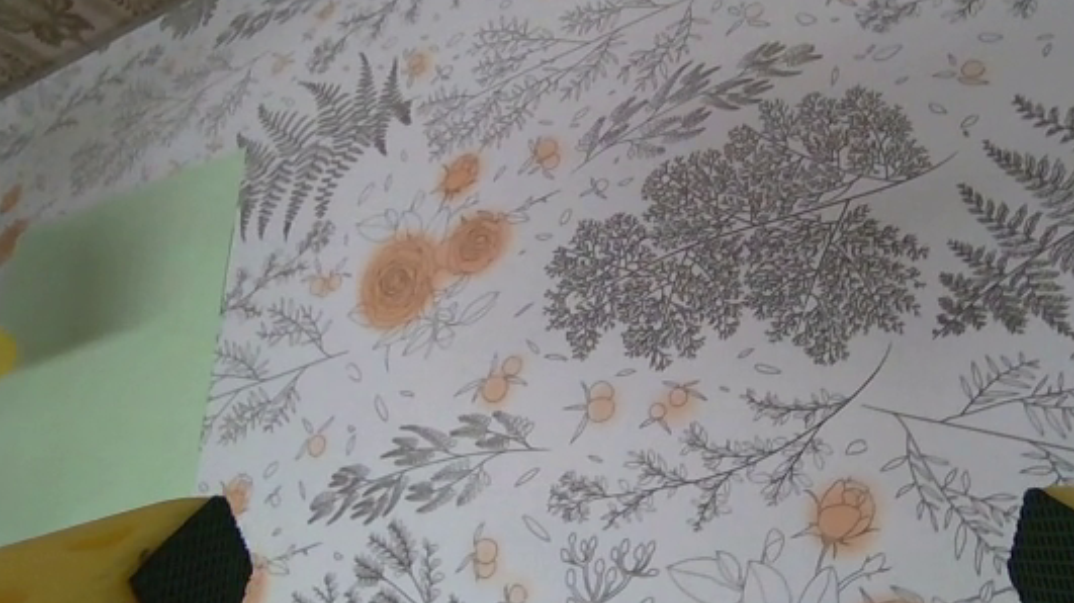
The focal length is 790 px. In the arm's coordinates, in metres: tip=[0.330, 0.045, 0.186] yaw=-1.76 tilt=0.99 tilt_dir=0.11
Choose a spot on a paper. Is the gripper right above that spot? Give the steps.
Paper: at (85, 436)
Where the gripper would land: (869, 596)
Error right in the picture ≈ -0.379 m
Error up in the picture ≈ 0.086 m
Picture right, in the arm's axes = (cos(yaw), sin(yaw)) = (cos(-1.76), sin(-1.76)) = (-0.188, -0.982)
Picture up, in the arm's axes = (-sin(yaw), cos(yaw)) = (0.982, -0.188)
Move = error right · picture right + error up · picture up = -0.379 · (-0.188, -0.982) + 0.086 · (0.982, -0.188) = (0.156, 0.356) m
Goal = tip + move = (0.330, 0.045) + (0.156, 0.356) = (0.486, 0.401) m
Length of the move = √(0.156² + 0.356²) = 0.389 m
Lined up (within 0.02 m)? 0.389 ≥ 0.02, so no
